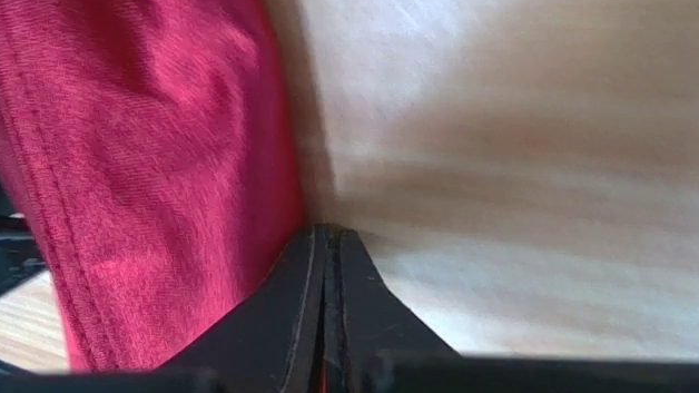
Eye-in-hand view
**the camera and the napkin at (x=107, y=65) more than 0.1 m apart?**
yep

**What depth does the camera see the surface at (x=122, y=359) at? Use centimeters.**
16.9 cm

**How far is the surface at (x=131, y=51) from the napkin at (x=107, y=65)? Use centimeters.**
0.6 cm

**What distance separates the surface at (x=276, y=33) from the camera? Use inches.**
5.2 in

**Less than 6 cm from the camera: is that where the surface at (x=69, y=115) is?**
nope

